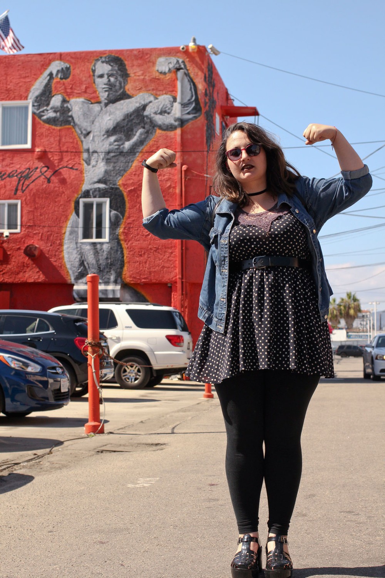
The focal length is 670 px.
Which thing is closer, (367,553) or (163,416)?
(367,553)

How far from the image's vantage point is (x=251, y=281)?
9.57 ft

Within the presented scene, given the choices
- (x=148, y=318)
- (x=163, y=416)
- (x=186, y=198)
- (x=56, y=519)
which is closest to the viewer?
(x=56, y=519)

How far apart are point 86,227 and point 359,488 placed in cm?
1947

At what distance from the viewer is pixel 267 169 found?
3123 millimetres

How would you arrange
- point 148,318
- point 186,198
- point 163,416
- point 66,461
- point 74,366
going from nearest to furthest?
point 66,461 → point 163,416 → point 74,366 → point 148,318 → point 186,198

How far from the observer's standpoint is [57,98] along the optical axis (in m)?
23.5

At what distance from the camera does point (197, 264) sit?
890 inches

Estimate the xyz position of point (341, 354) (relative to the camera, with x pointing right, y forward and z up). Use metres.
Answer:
(15.87, 71.31, -6.94)

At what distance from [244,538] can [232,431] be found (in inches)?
17.2

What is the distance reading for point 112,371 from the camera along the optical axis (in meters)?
12.7

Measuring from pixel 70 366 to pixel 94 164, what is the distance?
42.2ft

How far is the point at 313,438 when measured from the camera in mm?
7059

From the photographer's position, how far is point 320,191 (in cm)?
305

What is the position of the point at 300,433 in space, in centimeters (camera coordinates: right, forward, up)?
(47, 291, -63)

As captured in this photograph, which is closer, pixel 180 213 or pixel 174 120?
pixel 180 213

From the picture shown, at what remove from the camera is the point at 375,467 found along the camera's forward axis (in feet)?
17.7

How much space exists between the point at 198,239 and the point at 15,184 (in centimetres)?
2157

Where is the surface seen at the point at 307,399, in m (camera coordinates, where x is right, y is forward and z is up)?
(0.50, 2.90, -0.48)

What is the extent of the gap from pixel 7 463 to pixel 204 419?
12.9 feet

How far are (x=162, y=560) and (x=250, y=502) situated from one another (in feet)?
1.98

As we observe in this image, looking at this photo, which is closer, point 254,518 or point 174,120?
point 254,518

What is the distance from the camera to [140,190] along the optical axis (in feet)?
74.4
